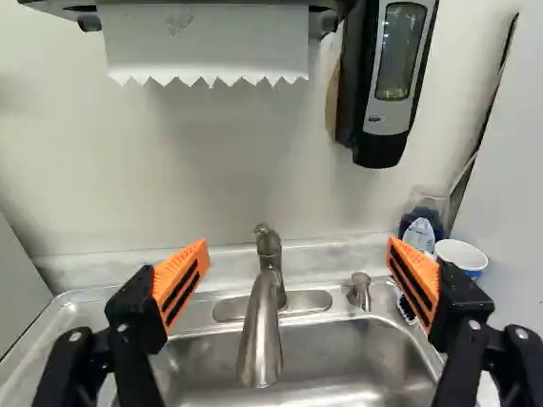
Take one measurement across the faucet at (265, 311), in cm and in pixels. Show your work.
True size: about 23.4 cm
Endpoints: (256, 387), (276, 231)
Size in the image = sqrt((276 - 256)^2 + (387 - 231)^2) = 157 px
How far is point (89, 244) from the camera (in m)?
0.512
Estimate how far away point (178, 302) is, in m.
0.138
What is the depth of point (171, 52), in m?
0.218
